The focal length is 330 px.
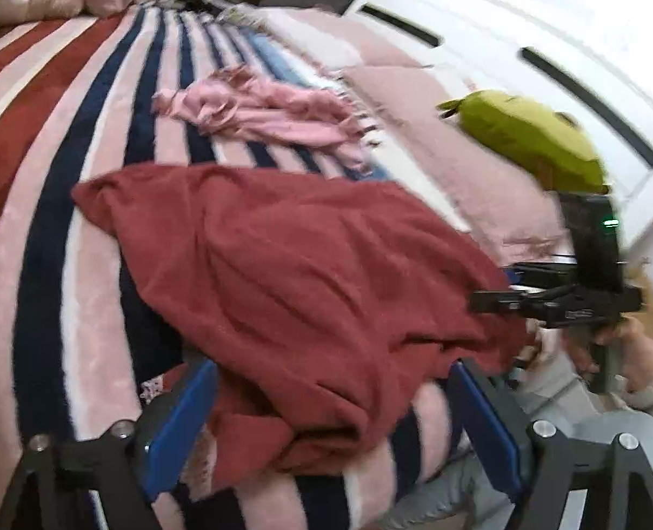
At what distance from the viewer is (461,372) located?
10.1cm

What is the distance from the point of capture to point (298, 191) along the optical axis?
0.879 feet

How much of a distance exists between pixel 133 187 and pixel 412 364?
23.2 centimetres

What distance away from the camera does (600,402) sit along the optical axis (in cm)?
46.2

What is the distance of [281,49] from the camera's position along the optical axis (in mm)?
869

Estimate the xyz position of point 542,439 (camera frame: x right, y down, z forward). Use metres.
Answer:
(0.055, 0.045, 0.063)

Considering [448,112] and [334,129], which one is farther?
[448,112]

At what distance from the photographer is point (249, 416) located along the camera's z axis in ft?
0.482

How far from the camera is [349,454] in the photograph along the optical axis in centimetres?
16.6

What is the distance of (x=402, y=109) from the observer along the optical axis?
2.156 ft

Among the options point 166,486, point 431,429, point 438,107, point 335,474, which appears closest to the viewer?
point 166,486

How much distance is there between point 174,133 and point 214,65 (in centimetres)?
34.9

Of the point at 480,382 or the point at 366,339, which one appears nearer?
the point at 480,382

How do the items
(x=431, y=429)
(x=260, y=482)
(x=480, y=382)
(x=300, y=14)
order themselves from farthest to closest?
(x=300, y=14) > (x=431, y=429) > (x=260, y=482) > (x=480, y=382)

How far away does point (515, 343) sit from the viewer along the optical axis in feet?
0.882

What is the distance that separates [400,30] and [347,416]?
54.22 inches

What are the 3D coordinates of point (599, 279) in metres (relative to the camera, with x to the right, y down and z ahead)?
(0.226, 0.011, 0.206)

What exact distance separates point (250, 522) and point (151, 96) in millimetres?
478

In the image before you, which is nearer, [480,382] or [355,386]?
[480,382]

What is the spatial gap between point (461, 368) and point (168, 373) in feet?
0.471

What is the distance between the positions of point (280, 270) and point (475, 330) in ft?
0.573

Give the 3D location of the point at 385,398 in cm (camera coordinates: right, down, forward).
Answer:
(3.1, 7.2, 16.6)

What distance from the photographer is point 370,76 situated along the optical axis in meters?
0.761
